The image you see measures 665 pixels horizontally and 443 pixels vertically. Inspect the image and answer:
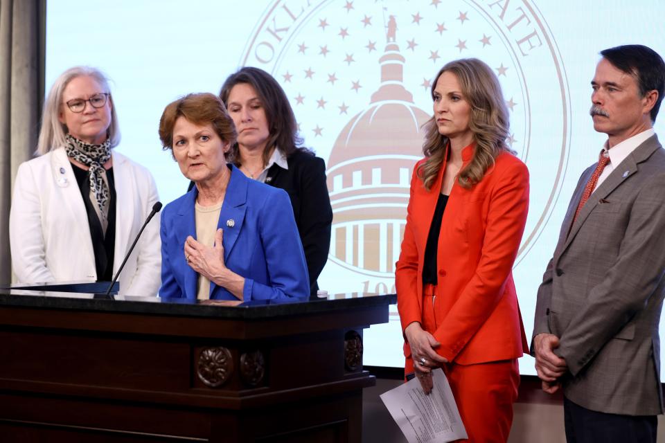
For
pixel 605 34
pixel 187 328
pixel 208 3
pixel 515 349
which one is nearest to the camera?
pixel 187 328

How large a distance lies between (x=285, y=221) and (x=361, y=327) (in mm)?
425

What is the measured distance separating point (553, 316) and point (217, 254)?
102 centimetres

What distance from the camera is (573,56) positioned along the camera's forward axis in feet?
11.3

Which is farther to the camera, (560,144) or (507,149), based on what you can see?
(560,144)

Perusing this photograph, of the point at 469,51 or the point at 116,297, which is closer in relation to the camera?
the point at 116,297

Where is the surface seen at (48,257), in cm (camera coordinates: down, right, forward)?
(15, -119, 341)

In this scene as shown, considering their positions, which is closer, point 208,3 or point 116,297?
point 116,297

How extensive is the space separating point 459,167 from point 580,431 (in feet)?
2.94

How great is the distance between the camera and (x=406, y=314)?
8.55 feet

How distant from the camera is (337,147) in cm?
396

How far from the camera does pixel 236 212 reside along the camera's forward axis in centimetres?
246

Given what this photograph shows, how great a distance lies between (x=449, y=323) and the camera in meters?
2.47

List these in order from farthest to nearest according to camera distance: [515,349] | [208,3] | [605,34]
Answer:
[208,3] > [605,34] > [515,349]

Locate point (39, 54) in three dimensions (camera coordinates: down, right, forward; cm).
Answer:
(-100, -176, 488)

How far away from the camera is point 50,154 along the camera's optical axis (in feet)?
11.3

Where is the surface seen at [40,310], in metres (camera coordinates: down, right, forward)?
(0.24, -0.78, 2.17)

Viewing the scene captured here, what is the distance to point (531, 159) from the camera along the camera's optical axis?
354 cm

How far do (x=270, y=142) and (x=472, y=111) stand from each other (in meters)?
0.96

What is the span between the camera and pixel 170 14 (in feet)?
14.7

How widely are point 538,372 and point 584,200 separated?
543 millimetres

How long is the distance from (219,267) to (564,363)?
3.40ft

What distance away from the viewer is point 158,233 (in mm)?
3486
